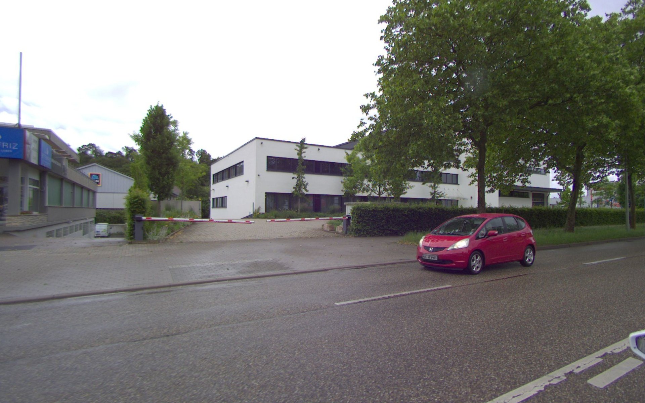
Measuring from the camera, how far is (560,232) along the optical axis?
58.0 ft

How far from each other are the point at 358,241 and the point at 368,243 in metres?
0.82

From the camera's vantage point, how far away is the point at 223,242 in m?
13.3

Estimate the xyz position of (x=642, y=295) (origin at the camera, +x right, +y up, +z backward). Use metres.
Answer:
(5.52, -1.53, -5.75)

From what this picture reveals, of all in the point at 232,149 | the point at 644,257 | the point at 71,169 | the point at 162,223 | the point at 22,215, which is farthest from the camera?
the point at 232,149

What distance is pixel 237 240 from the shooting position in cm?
1394

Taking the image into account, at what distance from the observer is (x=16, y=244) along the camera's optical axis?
11802mm

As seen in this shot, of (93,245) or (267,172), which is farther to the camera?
(267,172)

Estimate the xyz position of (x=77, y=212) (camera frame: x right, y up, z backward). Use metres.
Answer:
(-25.65, -0.87, -34.27)

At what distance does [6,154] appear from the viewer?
16.5 metres

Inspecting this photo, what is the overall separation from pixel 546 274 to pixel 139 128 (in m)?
18.6

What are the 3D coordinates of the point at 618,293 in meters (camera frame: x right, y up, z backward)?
(5.29, -1.55, -5.96)

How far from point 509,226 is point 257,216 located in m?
20.9

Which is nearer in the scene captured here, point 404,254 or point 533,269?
point 533,269

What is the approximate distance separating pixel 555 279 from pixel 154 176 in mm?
17730

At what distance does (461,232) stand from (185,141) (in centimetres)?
2075

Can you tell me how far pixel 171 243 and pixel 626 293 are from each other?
1330 centimetres

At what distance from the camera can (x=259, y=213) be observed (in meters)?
28.9

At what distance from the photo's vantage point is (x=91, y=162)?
63.4 metres

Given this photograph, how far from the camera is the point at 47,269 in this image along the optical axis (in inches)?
322

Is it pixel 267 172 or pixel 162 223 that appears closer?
pixel 162 223

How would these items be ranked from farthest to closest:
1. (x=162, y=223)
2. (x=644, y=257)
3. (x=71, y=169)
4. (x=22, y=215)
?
1. (x=71, y=169)
2. (x=22, y=215)
3. (x=162, y=223)
4. (x=644, y=257)

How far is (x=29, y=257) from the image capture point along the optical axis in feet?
31.6
